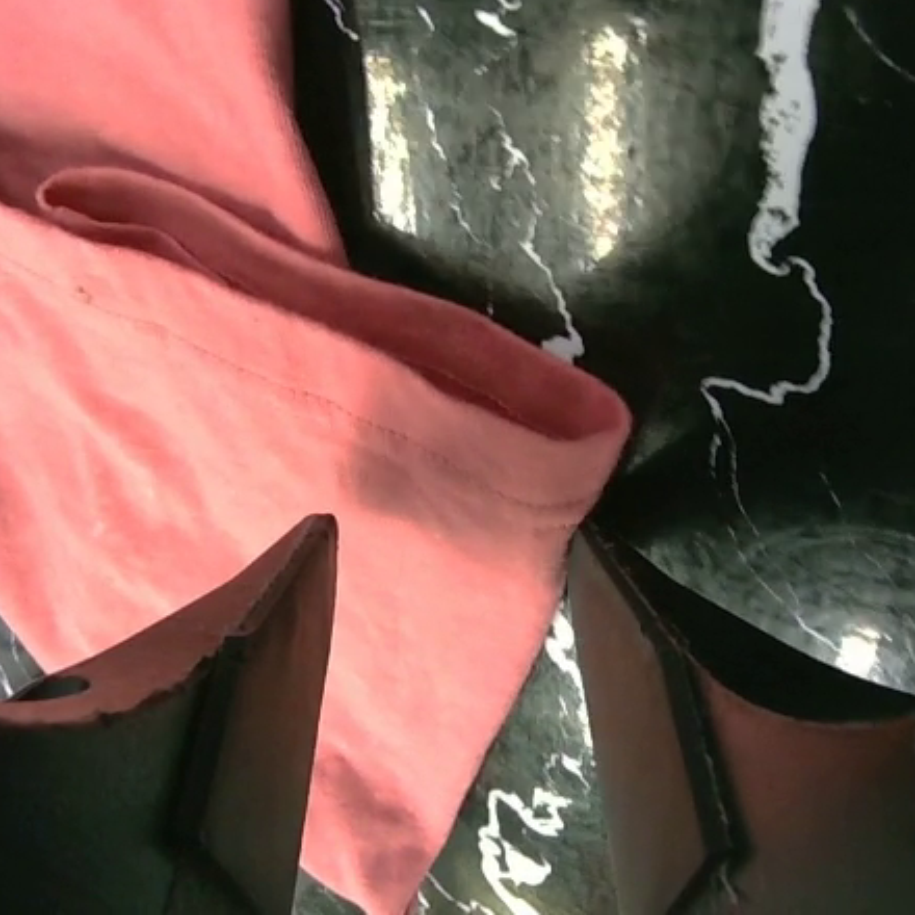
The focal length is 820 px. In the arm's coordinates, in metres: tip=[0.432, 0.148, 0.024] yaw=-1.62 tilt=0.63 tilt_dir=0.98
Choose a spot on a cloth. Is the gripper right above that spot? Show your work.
Cloth: pixel (80, 310)
Spot straight below the gripper: (455, 525)
Offset right in the picture ~ -0.083 m
Offset up in the picture ~ 0.029 m
Picture right, in the arm's axes = (cos(yaw), sin(yaw)) = (cos(-1.62), sin(-1.62)) = (-0.049, -0.999)
Picture up, in the arm's axes = (-sin(yaw), cos(yaw)) = (0.999, -0.049)
Move = offset right * picture right + offset up * picture up = -0.083 * (-0.049, -0.999) + 0.029 * (0.999, -0.049) = (0.033, 0.081) m
Goal = tip + move = (0.432, 0.148) + (0.033, 0.081) = (0.465, 0.229) m
Length of the move = sqrt(0.033**2 + 0.081**2) = 0.087 m
Lined up (within 0.02 m)? 0.087 >= 0.02, so no
